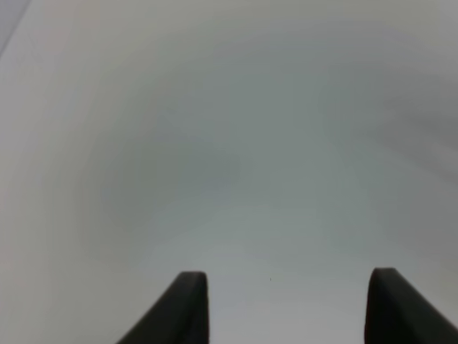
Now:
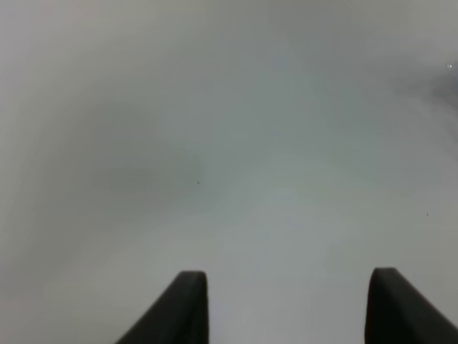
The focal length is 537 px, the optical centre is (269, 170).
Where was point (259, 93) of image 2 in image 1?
[340, 186]
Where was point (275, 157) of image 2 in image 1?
[355, 261]
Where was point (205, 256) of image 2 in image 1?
out of view
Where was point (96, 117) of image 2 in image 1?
[179, 202]
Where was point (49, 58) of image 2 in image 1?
[137, 134]
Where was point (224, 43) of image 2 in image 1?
[307, 127]
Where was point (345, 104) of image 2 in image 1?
[430, 204]
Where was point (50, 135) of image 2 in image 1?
[135, 219]
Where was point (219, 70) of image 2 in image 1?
[301, 157]
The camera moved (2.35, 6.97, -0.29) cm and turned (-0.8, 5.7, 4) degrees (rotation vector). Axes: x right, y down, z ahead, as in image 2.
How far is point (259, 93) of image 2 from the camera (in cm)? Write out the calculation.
Same point in image 1: (340, 186)
Lens distortion: small
Corrected for the turn = (340, 186) rotated by (0.8, -5.7, -4) degrees = (287, 175)
Parallax in y = 175 - 93 = 82 px
Pixels from centre = 175 - 170 = 5 px
Depth = (focal length × move down - pixels from centre × move ahead) / parallax = (537 × 6.97 - 5 × (-0.29)) / 82 = (3742.89 - (-1.45)) / 82 = 3744.34 / 82 = 45.7 cm
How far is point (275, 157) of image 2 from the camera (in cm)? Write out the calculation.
Same point in image 1: (355, 261)
Lens distortion: small
Corrected for the turn = (355, 261) rotated by (0.8, -5.7, -4) degrees = (307, 248)
Parallax in y = 248 - 157 = 91 px
Pixels from centre = 248 - 170 = 78 px
Depth = (focal length × move down - pixels from centre × move ahead) / parallax = (537 × 6.97 - 78 × (-0.29)) / 91 = (3742.89 - (-22.62)) / 91 = 3765.51 / 91 = 41.4 cm
